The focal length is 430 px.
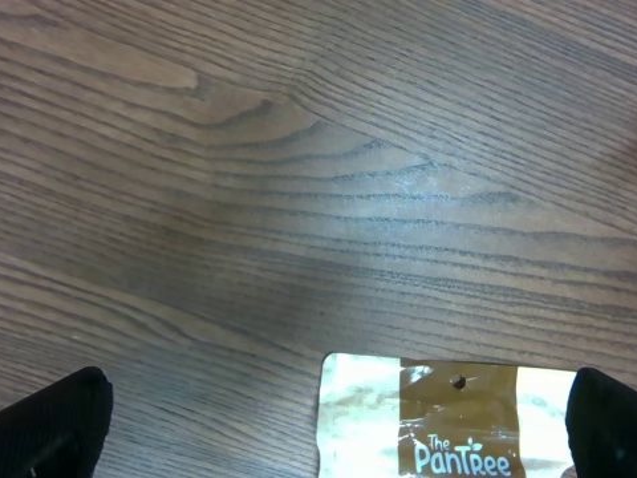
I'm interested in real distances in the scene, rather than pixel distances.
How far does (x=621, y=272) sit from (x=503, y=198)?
8.8 cm

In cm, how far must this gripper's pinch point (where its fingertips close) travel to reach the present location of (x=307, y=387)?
15.9

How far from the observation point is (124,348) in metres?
0.239

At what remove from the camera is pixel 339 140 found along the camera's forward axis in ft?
0.781

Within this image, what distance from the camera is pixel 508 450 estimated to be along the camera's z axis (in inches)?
10.02

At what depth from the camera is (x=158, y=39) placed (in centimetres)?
23.1

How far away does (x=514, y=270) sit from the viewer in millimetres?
247

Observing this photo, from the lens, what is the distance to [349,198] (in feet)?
0.788

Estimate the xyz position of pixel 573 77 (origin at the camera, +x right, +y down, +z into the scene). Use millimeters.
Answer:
(147, -93, 241)

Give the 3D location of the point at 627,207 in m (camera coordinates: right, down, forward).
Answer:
(0.184, -0.019, 0.248)

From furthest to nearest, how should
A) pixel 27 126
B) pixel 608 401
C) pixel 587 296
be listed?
pixel 587 296 → pixel 27 126 → pixel 608 401

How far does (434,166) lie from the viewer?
0.241m

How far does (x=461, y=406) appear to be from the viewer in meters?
0.251

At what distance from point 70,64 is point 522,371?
30.5 cm

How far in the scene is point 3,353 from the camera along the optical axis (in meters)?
0.236

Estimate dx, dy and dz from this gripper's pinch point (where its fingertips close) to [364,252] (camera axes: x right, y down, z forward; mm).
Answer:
(23, -26, 147)

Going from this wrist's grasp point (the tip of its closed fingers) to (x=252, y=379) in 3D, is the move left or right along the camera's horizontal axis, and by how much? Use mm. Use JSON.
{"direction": "left", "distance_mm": 39}

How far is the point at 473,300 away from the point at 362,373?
0.251 feet

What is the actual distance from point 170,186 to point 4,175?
85 mm

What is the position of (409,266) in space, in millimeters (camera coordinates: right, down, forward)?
(52, 16, 244)

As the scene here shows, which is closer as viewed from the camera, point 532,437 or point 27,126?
point 27,126

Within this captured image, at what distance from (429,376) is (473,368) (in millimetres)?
27

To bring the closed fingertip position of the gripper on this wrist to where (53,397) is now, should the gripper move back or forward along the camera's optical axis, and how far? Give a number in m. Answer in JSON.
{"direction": "back", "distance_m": 0.017}

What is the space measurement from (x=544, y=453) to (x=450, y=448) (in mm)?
60

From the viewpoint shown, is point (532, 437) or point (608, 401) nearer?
point (608, 401)

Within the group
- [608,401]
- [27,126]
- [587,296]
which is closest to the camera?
[608,401]
